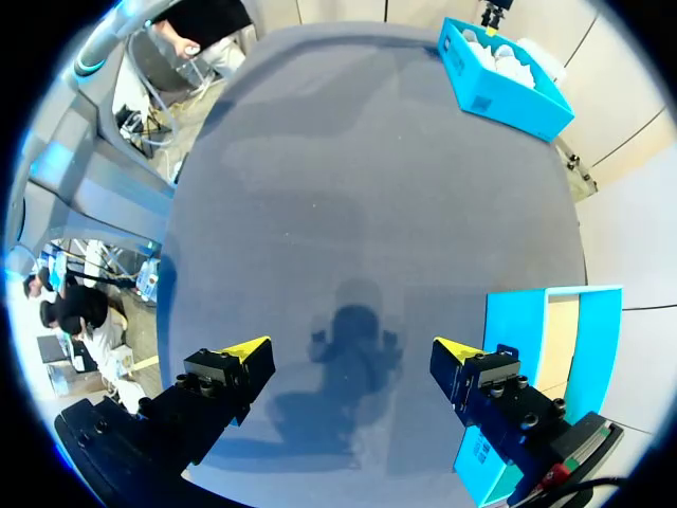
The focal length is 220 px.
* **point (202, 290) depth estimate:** 336 millimeters
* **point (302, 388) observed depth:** 308 millimeters
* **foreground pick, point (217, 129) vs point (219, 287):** point (219, 287)
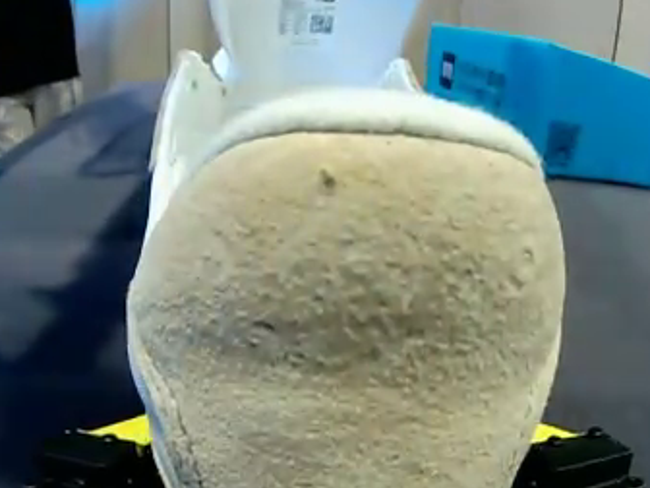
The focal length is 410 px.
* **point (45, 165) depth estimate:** 370 millimeters
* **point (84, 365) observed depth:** 153 millimeters
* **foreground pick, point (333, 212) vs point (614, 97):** point (333, 212)
